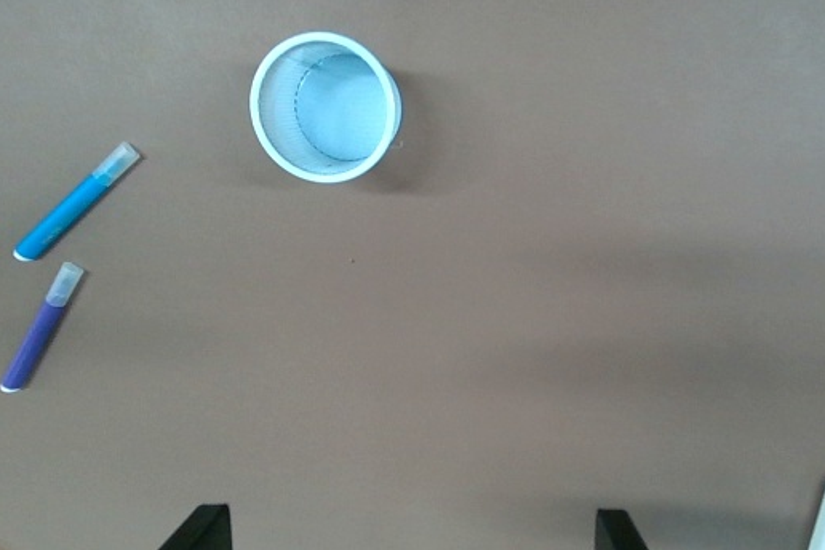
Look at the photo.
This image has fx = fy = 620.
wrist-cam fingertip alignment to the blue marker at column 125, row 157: Left: 0.25 metres, then up: 0.13 metres.
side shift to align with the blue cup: Left: 0.09 metres.
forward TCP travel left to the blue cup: 0.33 metres.
